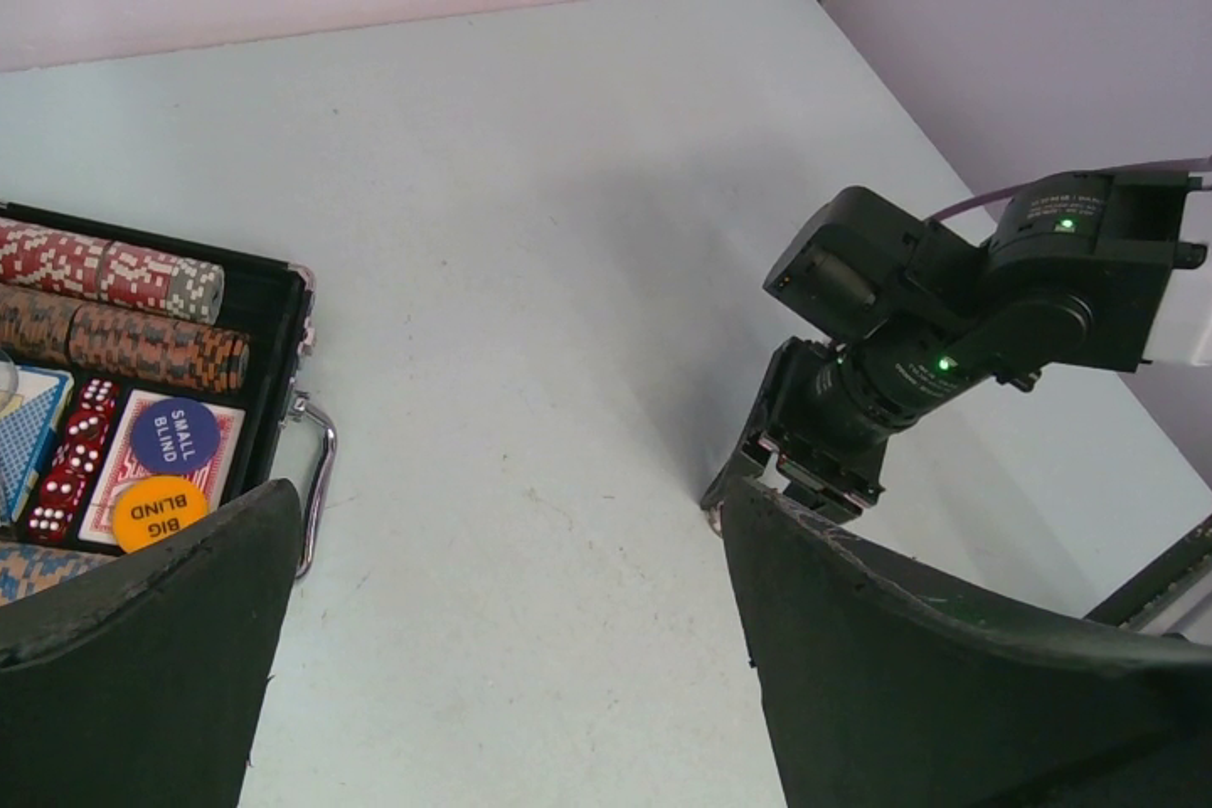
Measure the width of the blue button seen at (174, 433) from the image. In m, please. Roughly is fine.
0.05
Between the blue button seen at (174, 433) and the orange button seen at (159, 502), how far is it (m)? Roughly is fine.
0.04
